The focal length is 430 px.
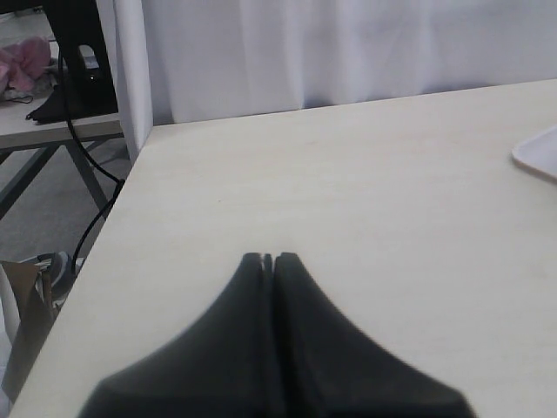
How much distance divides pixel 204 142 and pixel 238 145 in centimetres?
5.7

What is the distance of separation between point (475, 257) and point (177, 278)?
26.2cm

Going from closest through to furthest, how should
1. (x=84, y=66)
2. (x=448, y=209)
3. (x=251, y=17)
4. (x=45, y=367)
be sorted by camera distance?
(x=45, y=367), (x=448, y=209), (x=251, y=17), (x=84, y=66)

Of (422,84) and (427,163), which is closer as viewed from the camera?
(427,163)

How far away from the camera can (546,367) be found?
10.59 inches

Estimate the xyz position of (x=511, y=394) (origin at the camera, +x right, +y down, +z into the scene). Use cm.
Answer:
(14.1, 12.3, 26.0)

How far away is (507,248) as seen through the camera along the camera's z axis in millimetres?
362

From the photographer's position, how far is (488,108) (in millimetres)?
584

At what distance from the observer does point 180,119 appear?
2.237ft

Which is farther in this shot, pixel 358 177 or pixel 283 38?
pixel 283 38

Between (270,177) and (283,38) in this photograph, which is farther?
(283,38)

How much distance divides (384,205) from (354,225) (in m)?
0.043

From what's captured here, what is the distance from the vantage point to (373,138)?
0.561 m

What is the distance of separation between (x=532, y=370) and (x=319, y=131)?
1.311 ft

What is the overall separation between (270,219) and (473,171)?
0.738ft

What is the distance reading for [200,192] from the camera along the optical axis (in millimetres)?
514

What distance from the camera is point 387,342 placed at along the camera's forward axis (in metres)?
0.303

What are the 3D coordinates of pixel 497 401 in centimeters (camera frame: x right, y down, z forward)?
(13.1, 12.6, 25.8)

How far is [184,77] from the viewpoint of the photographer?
0.647 meters

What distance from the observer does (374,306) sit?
13.08 inches

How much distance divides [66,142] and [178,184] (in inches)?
15.66

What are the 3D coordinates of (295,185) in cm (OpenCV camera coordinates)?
(2.2, -0.4, 49.4)

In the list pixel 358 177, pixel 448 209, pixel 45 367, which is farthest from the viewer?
pixel 358 177
